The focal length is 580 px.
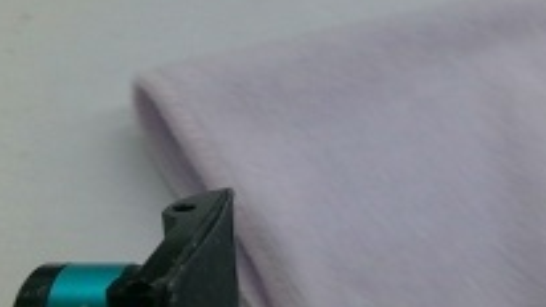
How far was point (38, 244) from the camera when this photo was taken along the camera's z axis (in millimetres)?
143

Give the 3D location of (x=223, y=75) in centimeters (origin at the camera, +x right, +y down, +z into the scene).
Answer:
(-1.4, -2.3, 17.4)

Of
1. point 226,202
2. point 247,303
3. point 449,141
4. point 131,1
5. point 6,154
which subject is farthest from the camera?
point 131,1

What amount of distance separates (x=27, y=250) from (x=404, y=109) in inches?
4.60

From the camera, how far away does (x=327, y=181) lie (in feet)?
0.537

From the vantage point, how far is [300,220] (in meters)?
0.150

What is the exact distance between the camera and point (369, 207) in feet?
0.529

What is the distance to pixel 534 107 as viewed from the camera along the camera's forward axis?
0.203 m

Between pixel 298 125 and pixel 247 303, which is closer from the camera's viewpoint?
pixel 247 303

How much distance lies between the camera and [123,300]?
69 mm

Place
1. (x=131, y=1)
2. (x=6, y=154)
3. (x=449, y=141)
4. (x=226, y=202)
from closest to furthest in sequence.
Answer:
(x=226, y=202)
(x=6, y=154)
(x=449, y=141)
(x=131, y=1)

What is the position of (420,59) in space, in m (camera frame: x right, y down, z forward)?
(0.052, -0.033, 0.202)

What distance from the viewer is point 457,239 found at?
0.521 feet

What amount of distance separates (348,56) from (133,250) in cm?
9.4

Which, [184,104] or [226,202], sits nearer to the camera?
[226,202]

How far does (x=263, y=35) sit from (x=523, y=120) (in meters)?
0.097

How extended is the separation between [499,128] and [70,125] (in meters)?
0.135

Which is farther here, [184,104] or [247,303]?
[184,104]

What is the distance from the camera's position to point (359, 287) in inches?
5.66

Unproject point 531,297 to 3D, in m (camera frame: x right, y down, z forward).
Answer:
(0.071, 0.040, 0.149)

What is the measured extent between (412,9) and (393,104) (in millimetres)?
71

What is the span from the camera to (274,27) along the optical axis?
0.712 ft

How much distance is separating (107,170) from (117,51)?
0.051 meters
